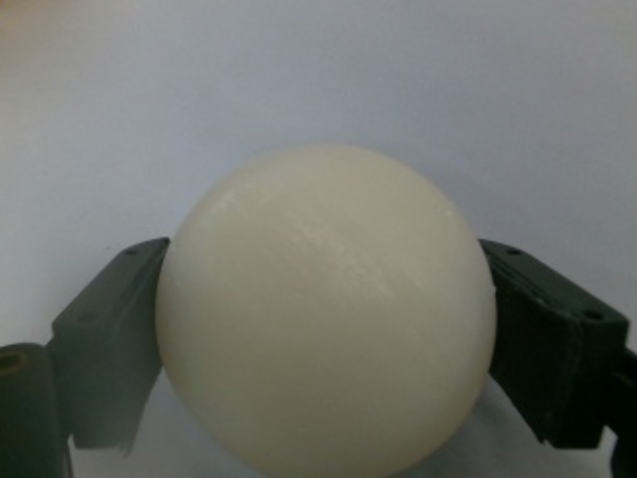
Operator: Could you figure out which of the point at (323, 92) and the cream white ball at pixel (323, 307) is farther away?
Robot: Out of the point at (323, 92) and the cream white ball at pixel (323, 307), the one further from the camera is the point at (323, 92).
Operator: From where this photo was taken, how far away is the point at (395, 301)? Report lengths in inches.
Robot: From the viewpoint of this photo, the point at (395, 301) is 2.6 inches away.
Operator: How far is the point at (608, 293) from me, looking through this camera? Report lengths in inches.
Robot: The depth of the point at (608, 293) is 4.5 inches.
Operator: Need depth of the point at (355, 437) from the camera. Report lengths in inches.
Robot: The distance from the camera to the point at (355, 437) is 2.5 inches.
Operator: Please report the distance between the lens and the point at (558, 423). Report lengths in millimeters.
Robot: The point at (558, 423) appears at a camera distance of 71 millimeters.
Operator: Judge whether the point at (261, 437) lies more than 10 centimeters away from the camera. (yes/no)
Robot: No.
